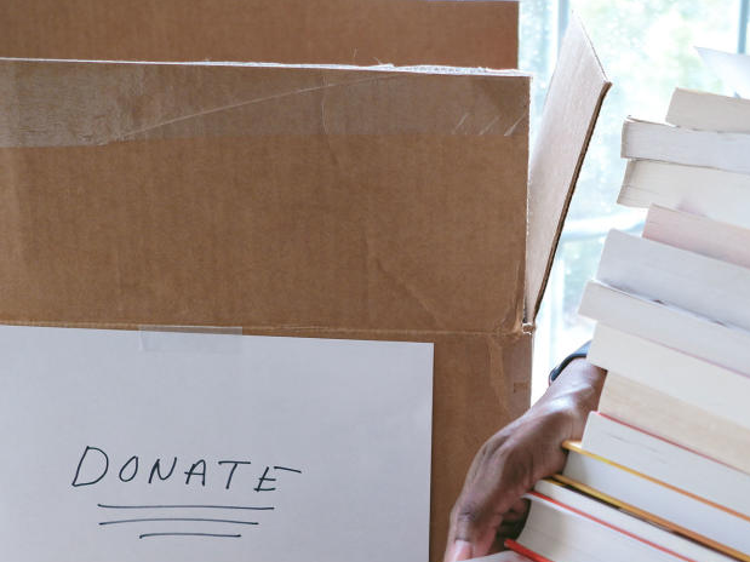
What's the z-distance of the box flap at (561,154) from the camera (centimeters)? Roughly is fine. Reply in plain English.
Measured from the camera, the box flap at (561,154) is 88 cm away.
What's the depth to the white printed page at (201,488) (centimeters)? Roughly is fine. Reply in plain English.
The camera sees the white printed page at (201,488) at a depth of 91 cm.
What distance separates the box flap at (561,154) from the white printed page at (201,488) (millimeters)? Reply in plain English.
The straight-line distance between the box flap at (561,154) and the white printed page at (201,488) is 289 mm.
